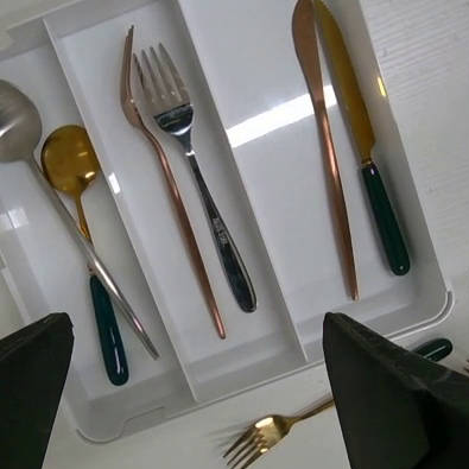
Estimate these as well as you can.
Query: If someone wants the gripper to touch the dark green handle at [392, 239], which way, right or left, should they move it in the camera's view?
Result: right
Query: Where should a robot be, right or left of the dark green handle, to push it away from the side edge of the picture it's nearest?
Result: right
